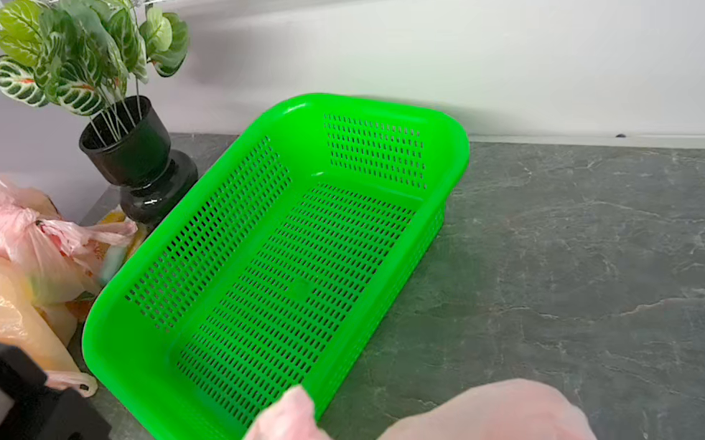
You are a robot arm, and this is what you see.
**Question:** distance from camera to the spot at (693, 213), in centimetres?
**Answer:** Roughly 47.0 cm

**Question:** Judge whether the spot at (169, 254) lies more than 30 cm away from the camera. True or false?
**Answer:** True

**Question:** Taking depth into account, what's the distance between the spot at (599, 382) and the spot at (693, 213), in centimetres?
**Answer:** Roughly 17.7 cm

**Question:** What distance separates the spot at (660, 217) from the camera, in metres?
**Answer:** Roughly 0.475 m

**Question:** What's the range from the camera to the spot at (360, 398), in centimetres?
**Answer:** Roughly 42.8 cm

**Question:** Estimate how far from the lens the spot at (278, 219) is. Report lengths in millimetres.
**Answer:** Roughly 588 mm

